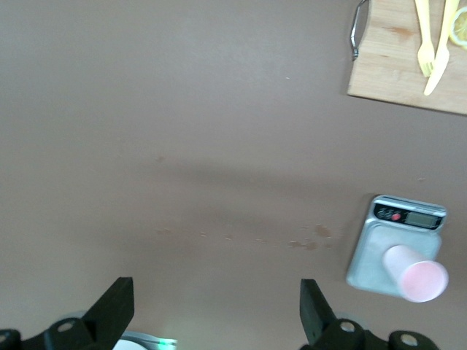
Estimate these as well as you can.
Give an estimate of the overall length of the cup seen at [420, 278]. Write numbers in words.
eleven centimetres
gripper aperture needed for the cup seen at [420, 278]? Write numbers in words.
eight centimetres
